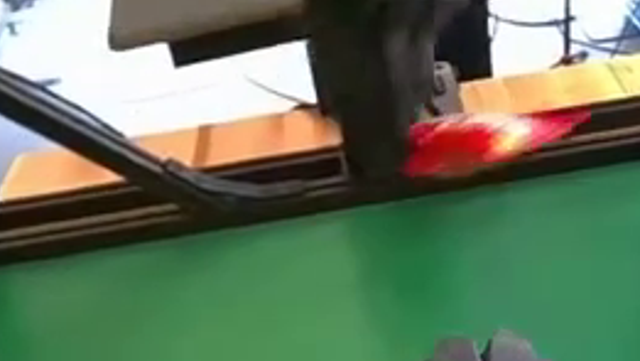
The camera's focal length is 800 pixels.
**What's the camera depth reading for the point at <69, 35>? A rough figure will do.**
3290 millimetres.

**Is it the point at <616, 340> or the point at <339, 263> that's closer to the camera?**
Closer: the point at <616, 340>

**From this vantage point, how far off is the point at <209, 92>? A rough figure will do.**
The camera is 2625 millimetres from the point at <209, 92>.

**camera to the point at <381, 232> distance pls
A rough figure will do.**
Approximately 623 millimetres.

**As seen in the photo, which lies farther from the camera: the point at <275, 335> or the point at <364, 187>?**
The point at <364, 187> is farther.

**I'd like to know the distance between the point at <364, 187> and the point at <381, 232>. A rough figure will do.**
Roughly 50 millimetres.

